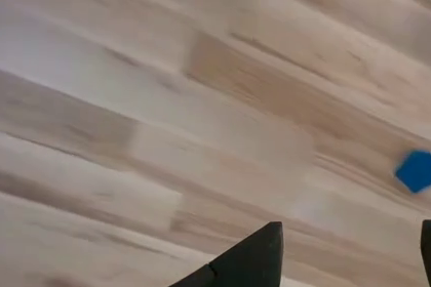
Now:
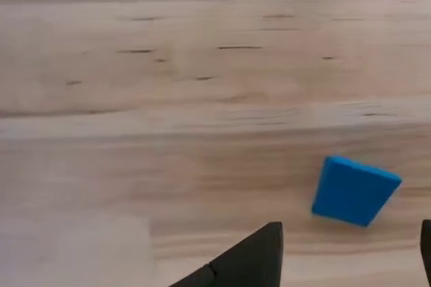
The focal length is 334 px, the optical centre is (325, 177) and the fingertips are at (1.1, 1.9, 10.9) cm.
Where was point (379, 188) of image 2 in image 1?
out of view
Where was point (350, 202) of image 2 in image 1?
[416, 175]
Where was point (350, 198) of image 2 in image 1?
[419, 174]
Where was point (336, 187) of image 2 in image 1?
[414, 165]
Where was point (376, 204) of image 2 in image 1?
[429, 183]
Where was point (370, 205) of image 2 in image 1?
[426, 182]
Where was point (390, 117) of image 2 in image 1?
out of view
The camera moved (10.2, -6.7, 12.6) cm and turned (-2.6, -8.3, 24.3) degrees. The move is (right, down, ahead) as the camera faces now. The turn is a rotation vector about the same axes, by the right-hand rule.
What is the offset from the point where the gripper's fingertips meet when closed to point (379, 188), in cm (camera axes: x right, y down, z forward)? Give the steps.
Match in image 1: out of view, so can't triangulate
Estimated depth ≈ 14.8 cm
Right of the camera = (x − centre x) × depth / focal length = (379 − 325) × 14.8 / 334 = 2.4 cm
Down from the camera = (y − centre y) × depth / focal length = (188 − 177) × 14.8 / 334 = 0.5 cm
From the fingertips = (right, down, depth) − fingertips = (2.4, 0.5, 14.8) − (1.1, 1.9, 10.9) = (1.3, -1.4, 3.9) cm
If I closed now, would that point be between the fingertips? no
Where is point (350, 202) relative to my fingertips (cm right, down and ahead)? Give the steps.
Match in image 1: (416, 175)
Lens distortion: small
Without the rotation = (416, 175) rotated by (2.6, 8.3, -24.3) degrees = (457, 110)
Shift in x = 457 − 350 = 107 px
Pixels from centre = 457 − 325 = 132 px
Depth = (focal length × move right − pixels from centre × move ahead) / shift = (334 × 10.2 − 132 × 12.6) / 107 = (3406.8 − 1663.2) / 107 = 1743.6 / 107 = 16.3 cm
Right of the camera = (x − centre x) × depth / focal length = (350 − 325) × 16.3 / 334 = 1.2 cm
Down from the camera = (y − centre y) × depth / focal length = (202 − 177) × 16.3 / 334 = 1.2 cm
From the fingertips = (right, down, depth) − fingertips = (1.2, 1.2, 16.3) − (1.1, 1.9, 10.9) = (0.1, -0.7, 5.4) cm
If I closed now, would that point be between the fingertips? no
